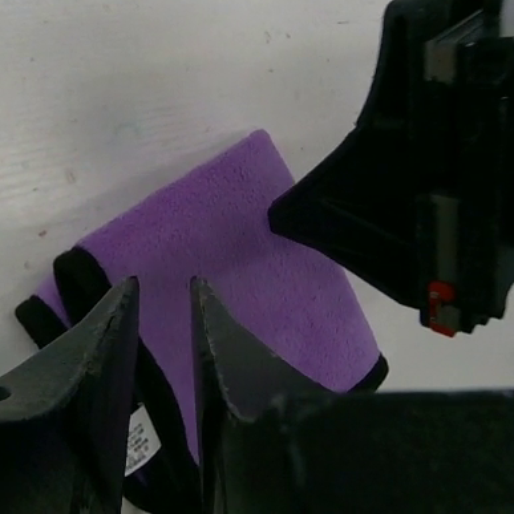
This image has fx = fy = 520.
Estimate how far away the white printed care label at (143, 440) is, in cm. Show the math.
Actual size ≈ 2.3 cm
Edge pixels: (142, 465), (145, 408)
Size in the image = √((145 − 142)² + (465 − 408)²) = 57 px
Distance from the camera = focal length × actual size ÷ size in the image = 520 × 2.3 ÷ 57 = 21.0 cm
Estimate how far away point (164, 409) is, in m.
0.215
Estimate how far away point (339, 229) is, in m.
0.199
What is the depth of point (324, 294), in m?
0.265
